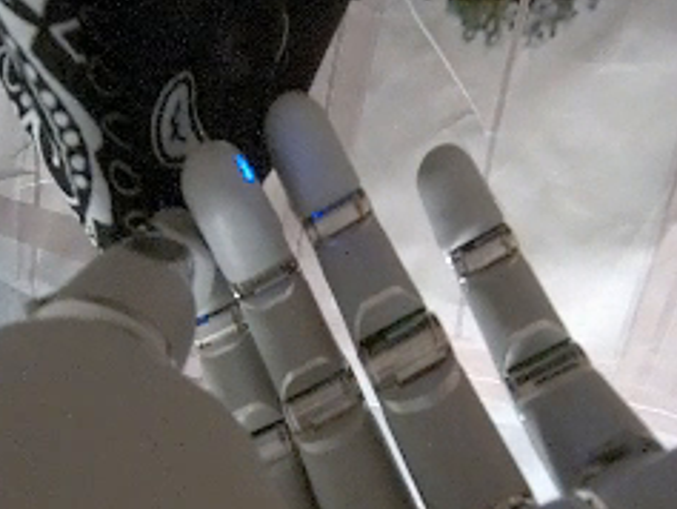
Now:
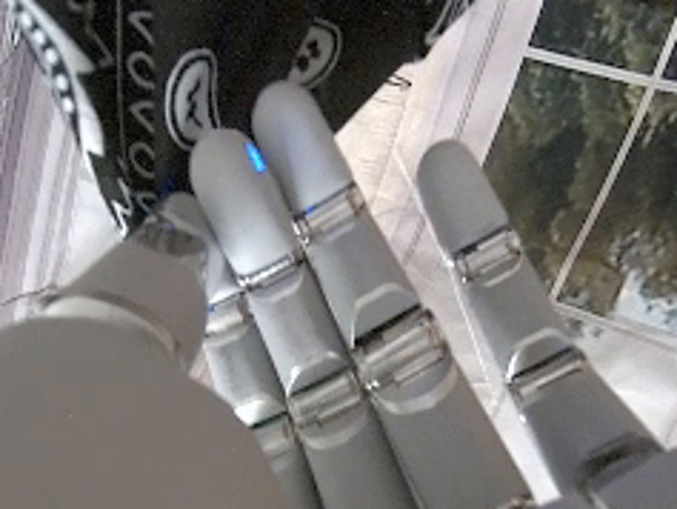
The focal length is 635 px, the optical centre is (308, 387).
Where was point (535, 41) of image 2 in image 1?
out of view
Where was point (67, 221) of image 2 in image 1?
out of view
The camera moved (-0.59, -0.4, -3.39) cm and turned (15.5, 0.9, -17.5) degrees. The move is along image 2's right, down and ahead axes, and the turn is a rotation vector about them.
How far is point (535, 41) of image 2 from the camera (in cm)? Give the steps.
In image 1: out of view, so can't triangulate
Depth by eye ~ 38.7 cm
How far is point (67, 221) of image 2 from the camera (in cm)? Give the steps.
In image 1: out of view, so can't triangulate
Depth by eye ~ 60.1 cm
